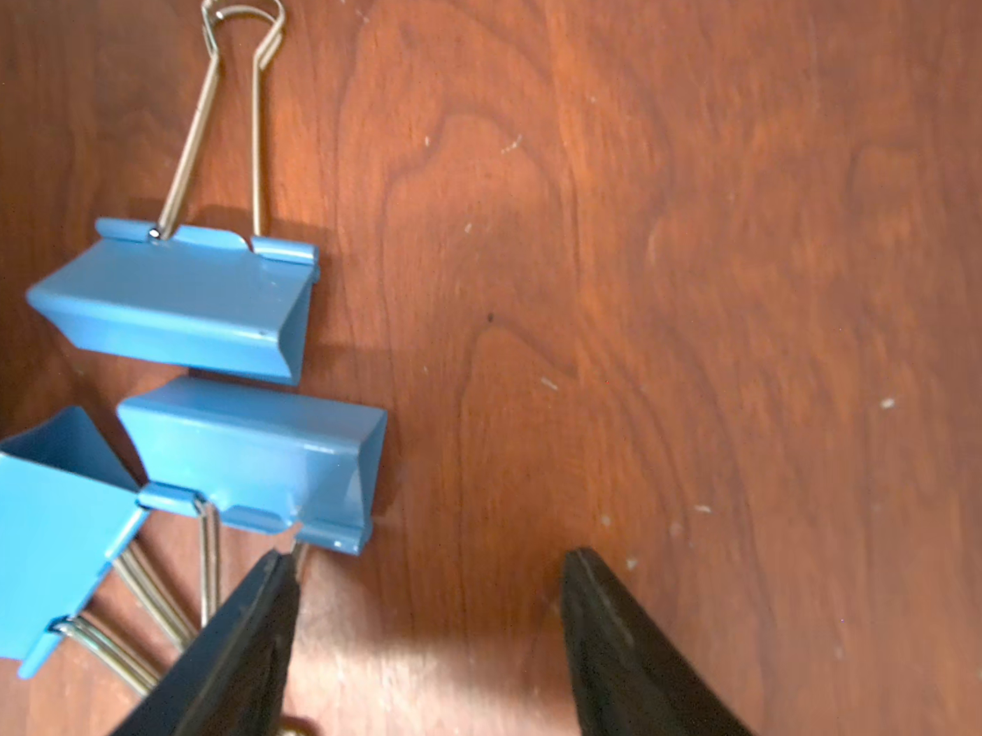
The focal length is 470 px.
Measured from the fingertips, the blue binder clip at 170,296 is 76 mm away.
